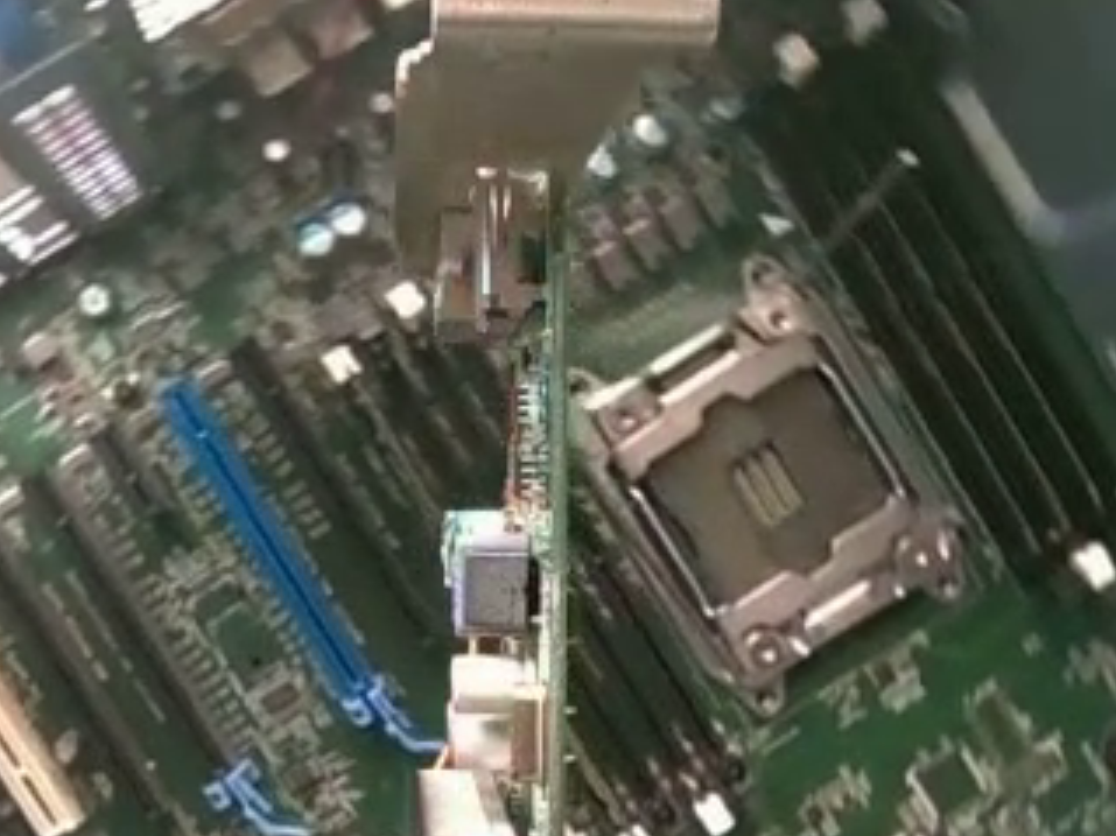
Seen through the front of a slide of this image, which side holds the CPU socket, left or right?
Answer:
Right
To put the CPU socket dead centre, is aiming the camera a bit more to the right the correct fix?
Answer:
Yes
